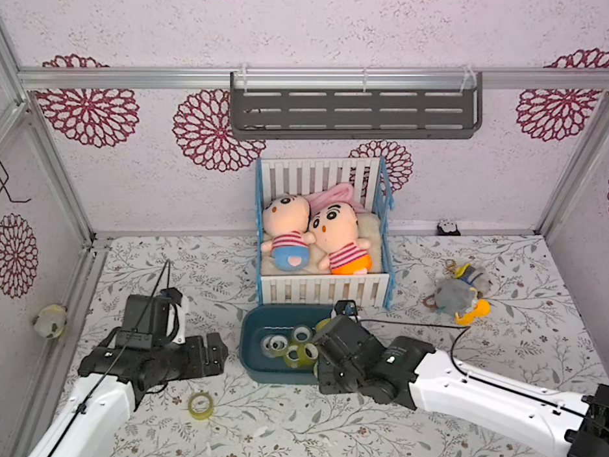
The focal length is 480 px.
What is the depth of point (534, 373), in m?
0.993
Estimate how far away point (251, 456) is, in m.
0.884
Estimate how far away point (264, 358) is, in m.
1.014
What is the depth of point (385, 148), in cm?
111.4
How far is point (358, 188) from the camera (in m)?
1.168
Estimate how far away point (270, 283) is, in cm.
102.5
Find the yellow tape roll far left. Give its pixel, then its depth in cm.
(200, 406), 94.5 cm
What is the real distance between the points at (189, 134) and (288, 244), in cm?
32.7
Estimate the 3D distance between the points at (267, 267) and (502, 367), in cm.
54.1
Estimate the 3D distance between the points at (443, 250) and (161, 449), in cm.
79.6
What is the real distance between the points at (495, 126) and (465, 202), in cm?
21.6
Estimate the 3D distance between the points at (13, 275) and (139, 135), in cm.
39.4
